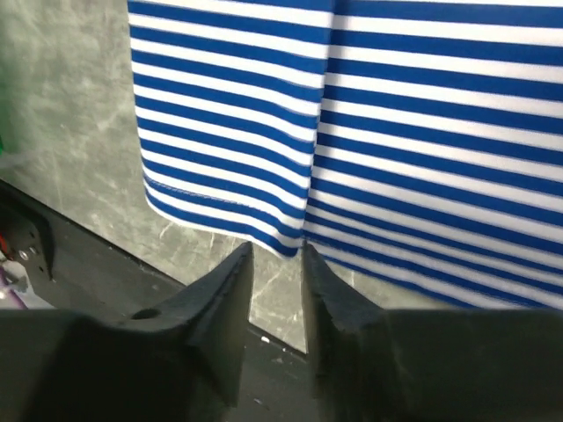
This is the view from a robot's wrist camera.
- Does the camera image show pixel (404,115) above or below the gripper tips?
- Above.
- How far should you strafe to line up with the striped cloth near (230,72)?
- 2.0 cm to the left.
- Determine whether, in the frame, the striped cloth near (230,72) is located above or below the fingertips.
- Above.
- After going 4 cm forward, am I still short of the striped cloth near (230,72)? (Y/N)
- Y.
